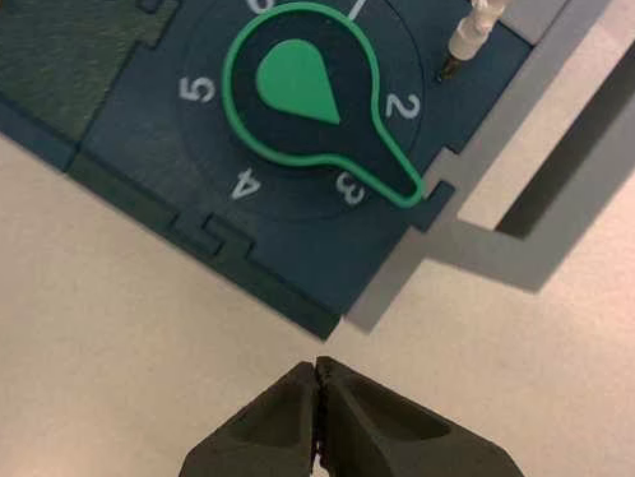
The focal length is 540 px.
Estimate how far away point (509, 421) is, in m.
0.27
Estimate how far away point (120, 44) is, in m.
0.16
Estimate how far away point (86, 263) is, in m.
0.27
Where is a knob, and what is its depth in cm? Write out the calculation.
Pixel: (302, 87)
Endpoints: (245, 143), (377, 94)
Apparent size = √((377 − 245)² + (143 − 94)²) = 141 px
Actual size ≈ 3.7 cm
Depth = focal length × actual size / apparent size = 540 × 3.7 / 141 = 14.2 cm
